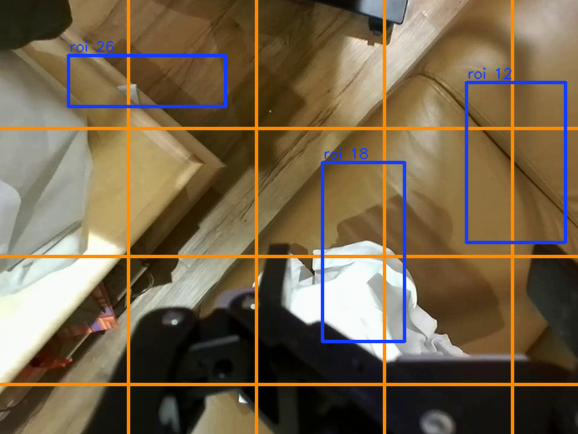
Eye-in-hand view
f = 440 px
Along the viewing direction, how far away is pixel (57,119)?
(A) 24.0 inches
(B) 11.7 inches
A
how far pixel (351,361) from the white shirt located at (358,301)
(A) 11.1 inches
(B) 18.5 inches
B
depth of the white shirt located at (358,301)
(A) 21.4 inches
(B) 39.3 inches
A
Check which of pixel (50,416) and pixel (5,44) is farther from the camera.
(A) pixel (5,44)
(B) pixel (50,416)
B
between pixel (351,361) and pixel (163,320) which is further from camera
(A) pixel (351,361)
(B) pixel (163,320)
B
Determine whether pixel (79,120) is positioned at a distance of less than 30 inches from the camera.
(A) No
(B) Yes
B
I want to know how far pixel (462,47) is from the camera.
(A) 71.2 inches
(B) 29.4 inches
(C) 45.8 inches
B
